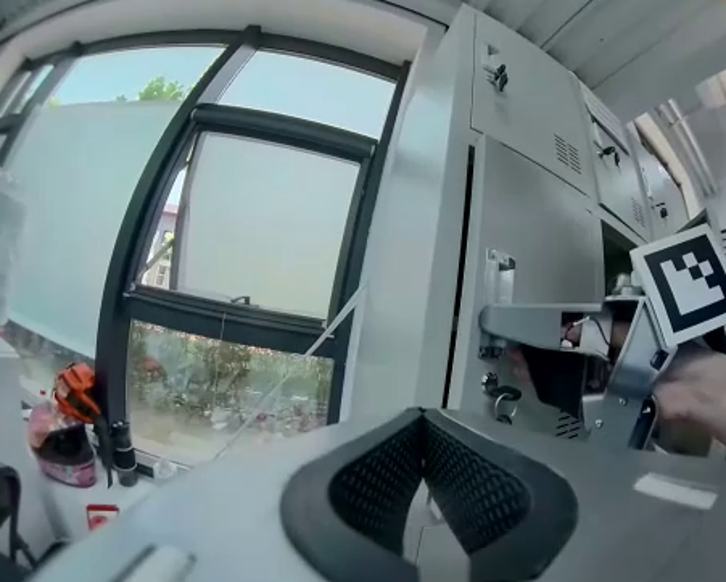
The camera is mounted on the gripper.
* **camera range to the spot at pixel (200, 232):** 1.037 meters
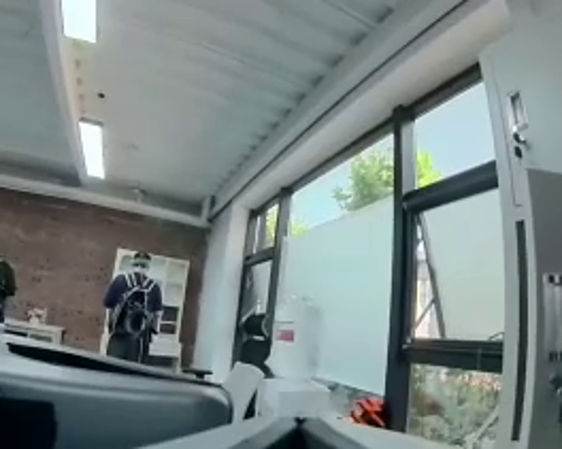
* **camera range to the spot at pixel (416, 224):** 1.824 meters
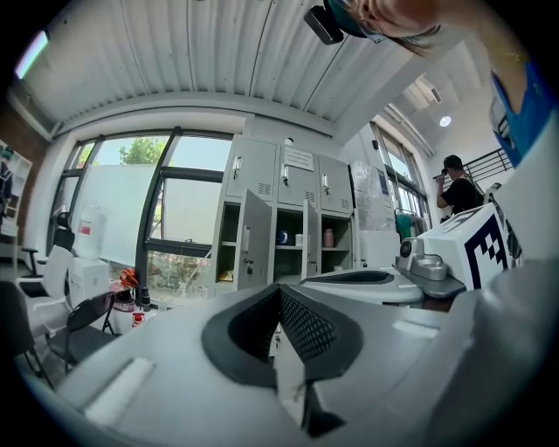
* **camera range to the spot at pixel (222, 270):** 0.697 meters
